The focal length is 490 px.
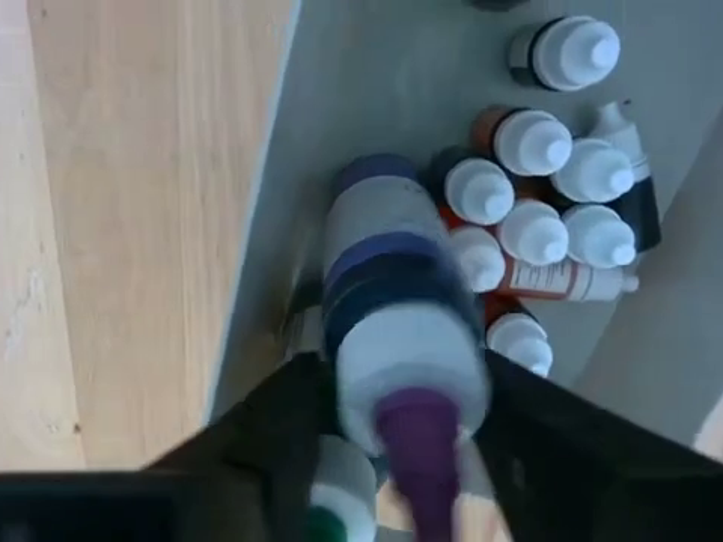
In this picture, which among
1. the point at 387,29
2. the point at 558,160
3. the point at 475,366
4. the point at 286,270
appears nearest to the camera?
the point at 475,366

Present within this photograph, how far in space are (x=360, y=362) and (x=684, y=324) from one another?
0.12 meters

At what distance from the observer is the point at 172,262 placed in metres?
0.18

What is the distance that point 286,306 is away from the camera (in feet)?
0.57

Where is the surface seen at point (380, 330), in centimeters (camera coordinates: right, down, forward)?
(0.3, 1.0, 8.3)

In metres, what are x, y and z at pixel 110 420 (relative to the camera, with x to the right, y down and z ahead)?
(-0.109, 0.065, 0.206)

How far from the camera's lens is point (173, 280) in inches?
7.19

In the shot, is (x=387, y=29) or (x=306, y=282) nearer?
(x=387, y=29)

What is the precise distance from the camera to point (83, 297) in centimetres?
18.4

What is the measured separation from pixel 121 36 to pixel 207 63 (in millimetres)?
28

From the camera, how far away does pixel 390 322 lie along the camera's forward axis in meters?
0.08

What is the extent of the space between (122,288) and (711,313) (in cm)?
19.9

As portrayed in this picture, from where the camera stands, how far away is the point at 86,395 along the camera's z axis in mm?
201

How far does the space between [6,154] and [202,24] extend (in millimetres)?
83

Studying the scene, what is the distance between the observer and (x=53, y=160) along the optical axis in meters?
0.17

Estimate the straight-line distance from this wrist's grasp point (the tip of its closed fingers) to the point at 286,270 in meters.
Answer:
0.07

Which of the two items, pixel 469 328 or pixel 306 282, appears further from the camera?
pixel 306 282

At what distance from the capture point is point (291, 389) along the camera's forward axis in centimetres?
8.3

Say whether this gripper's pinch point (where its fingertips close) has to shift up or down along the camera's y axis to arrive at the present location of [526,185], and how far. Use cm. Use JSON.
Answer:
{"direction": "up", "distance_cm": 4.6}

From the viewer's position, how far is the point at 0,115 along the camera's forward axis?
0.522ft

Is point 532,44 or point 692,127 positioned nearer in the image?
point 532,44

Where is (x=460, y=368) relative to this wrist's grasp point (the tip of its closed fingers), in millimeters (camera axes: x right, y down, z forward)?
(10, -5, -31)

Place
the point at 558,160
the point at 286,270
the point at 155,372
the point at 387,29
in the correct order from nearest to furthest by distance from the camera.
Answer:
the point at 558,160
the point at 387,29
the point at 286,270
the point at 155,372

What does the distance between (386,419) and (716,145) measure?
0.15 metres

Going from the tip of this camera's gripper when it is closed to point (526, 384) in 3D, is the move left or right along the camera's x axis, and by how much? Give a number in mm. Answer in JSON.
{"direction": "right", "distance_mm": 22}

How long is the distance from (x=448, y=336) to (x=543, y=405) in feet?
0.06

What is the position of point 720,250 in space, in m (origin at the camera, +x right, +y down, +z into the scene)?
(0.108, -0.006, 0.149)
